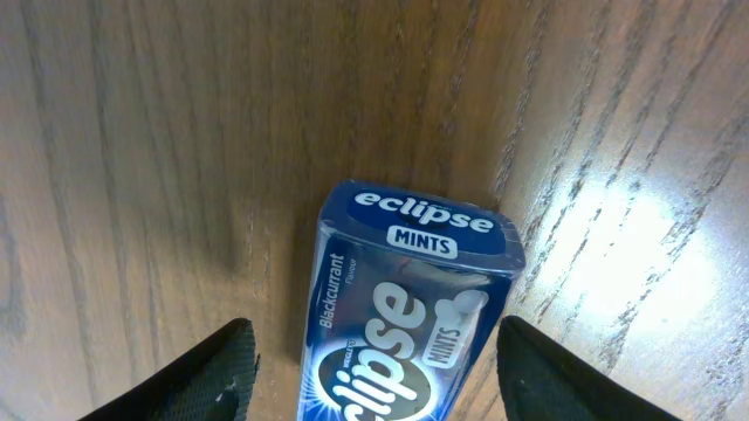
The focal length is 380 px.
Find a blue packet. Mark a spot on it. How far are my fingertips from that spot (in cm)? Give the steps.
Where the fingertips would meet: at (370, 347), depth: about 9.5 cm
Blue packet: at (419, 257), depth: about 6.7 cm
Ahead = object depth - fingertip depth = 6.7 - 9.5 = -2.8 cm
Right of the fingertips: about 0.9 cm
Down from the fingertips: about -2.6 cm
Total distance = sqrt(ahead^2 + right^2 + down^2) = sqrt((-2.8)^2 + 0.9^2 + (-2.6)^2) = 3.9 cm
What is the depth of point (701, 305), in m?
0.087
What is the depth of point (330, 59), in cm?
7.6
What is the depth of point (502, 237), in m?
0.075
